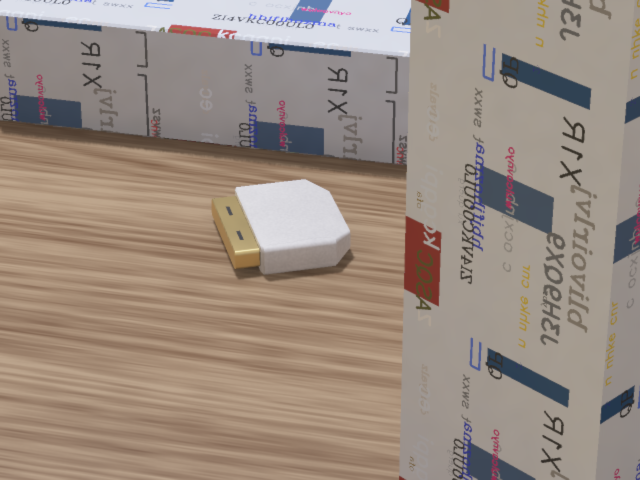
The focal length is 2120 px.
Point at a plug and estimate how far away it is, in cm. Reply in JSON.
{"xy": [281, 227], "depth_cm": 62.3}
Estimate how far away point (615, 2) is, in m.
0.408
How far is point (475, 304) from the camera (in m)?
0.469
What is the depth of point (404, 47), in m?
0.661
